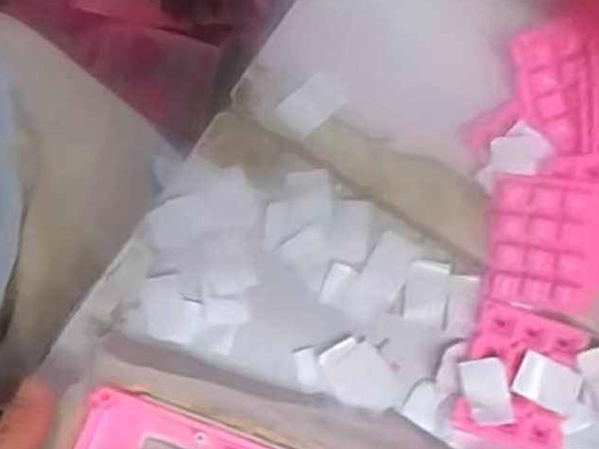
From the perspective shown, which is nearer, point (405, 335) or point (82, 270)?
point (405, 335)

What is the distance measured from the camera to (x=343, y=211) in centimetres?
36.2

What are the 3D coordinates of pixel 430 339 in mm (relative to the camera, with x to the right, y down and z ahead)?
(63, 54, 350)

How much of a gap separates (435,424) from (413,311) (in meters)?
0.053

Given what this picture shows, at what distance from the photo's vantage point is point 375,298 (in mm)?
354

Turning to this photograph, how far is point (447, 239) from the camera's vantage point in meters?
0.351

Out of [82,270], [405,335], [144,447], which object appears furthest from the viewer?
[82,270]

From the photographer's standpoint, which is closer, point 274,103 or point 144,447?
point 144,447

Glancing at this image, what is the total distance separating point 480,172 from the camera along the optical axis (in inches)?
13.65

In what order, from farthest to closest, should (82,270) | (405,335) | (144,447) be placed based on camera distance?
(82,270)
(405,335)
(144,447)

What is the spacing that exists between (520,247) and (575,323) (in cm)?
4.3

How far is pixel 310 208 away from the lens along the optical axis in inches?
14.29

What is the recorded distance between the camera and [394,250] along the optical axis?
0.357 meters

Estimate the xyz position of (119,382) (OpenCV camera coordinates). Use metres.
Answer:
(-0.073, 0.065, 0.317)

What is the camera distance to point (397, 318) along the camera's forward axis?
35.2cm

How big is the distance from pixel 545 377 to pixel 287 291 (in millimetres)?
125

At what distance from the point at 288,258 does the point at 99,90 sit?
0.232 metres

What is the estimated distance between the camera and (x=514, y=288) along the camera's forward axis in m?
0.336

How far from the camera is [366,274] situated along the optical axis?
35.6cm

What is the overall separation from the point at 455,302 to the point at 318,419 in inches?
3.37

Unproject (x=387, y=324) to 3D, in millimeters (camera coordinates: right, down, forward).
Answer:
(42, 47, 352)

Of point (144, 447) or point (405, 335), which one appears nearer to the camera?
point (144, 447)

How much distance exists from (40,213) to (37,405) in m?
0.151
